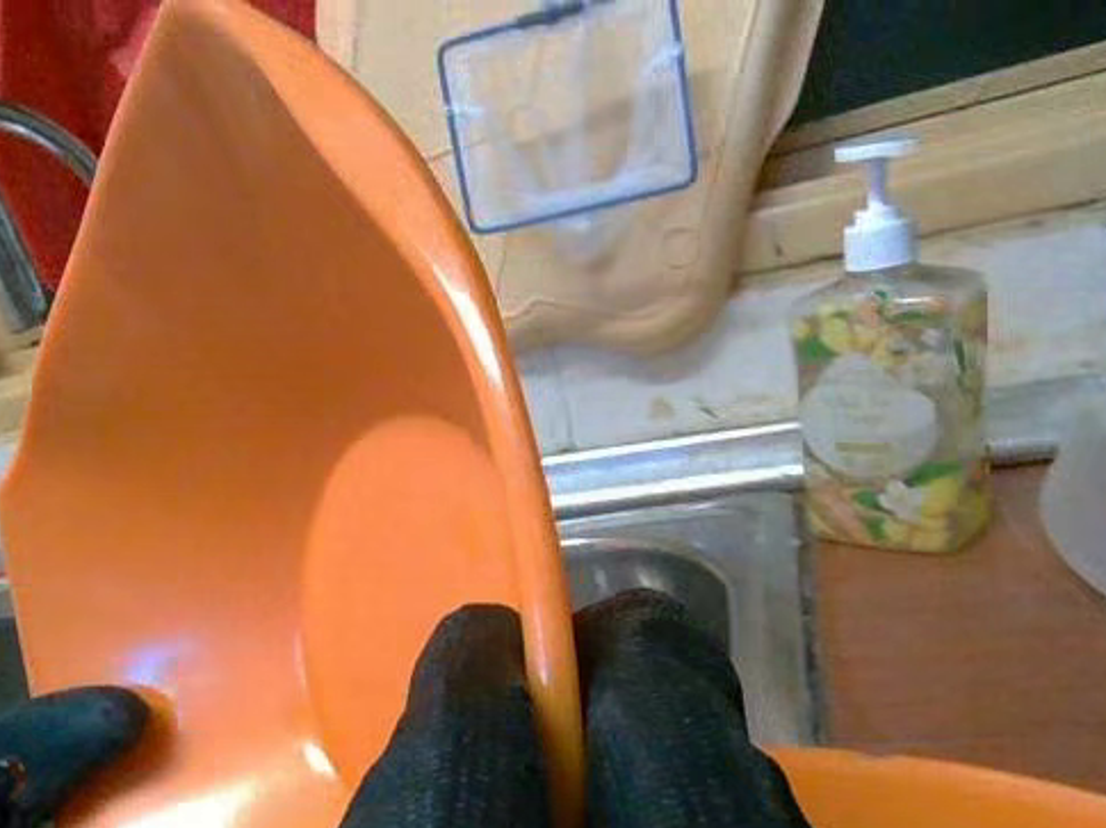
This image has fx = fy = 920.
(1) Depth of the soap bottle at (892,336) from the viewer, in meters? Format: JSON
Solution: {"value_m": 0.389}
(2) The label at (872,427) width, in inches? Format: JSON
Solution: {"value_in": 2.3}
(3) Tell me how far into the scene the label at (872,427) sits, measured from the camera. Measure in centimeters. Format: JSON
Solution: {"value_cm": 41.1}
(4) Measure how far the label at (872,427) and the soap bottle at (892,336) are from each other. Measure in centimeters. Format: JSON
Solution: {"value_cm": 4.2}
